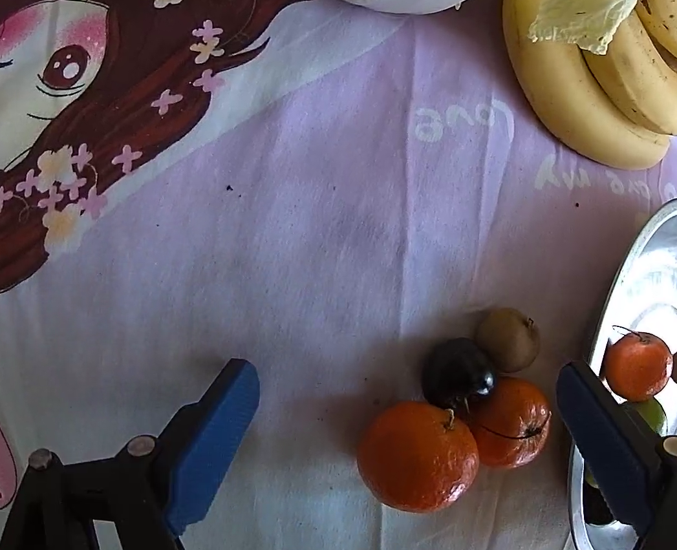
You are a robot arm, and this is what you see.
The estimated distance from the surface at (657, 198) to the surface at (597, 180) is seven centimetres.
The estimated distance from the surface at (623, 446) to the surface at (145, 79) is eighteen centimetres.
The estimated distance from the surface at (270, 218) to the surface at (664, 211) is eighteen centimetres.
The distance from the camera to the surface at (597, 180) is eighteen centimetres.
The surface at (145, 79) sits twelve centimetres from the camera.
